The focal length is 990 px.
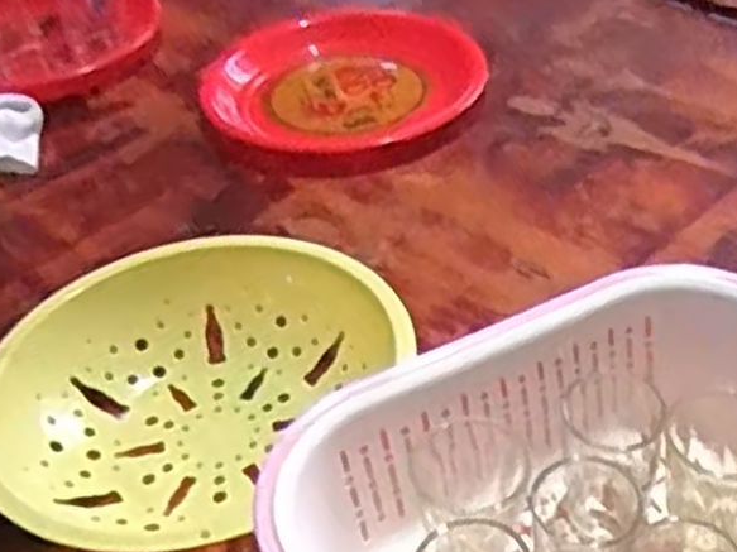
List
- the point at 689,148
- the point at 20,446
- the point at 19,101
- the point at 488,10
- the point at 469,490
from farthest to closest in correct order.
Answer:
the point at 488,10 → the point at 19,101 → the point at 689,148 → the point at 20,446 → the point at 469,490

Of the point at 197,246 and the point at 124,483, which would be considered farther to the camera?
the point at 197,246

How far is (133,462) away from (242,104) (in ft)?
1.46

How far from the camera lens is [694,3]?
108.8 centimetres

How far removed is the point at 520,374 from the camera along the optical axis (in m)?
0.53

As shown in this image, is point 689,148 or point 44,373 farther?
point 689,148

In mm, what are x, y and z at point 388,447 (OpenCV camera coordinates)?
(11, 90, 516)

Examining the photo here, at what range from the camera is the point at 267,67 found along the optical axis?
1.02 meters

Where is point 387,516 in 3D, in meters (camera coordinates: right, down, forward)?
(0.010, 0.129, 0.528)

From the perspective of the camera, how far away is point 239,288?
696 millimetres

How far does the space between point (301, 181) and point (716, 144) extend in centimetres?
36.1

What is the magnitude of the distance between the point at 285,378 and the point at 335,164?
24.5cm

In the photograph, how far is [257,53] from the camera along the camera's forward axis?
3.370 ft

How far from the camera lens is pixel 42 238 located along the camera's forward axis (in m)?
0.84

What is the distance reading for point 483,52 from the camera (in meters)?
0.97

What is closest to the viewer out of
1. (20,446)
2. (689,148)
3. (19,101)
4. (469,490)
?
(469,490)

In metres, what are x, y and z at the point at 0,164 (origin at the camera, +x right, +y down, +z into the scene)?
(-0.321, -0.097, 0.924)

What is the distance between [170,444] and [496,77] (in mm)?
485

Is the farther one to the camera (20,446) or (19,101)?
(19,101)

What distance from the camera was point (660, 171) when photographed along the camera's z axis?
2.702ft

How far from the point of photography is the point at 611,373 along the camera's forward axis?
0.56 m

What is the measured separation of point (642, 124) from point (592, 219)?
147mm

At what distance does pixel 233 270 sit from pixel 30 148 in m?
0.35
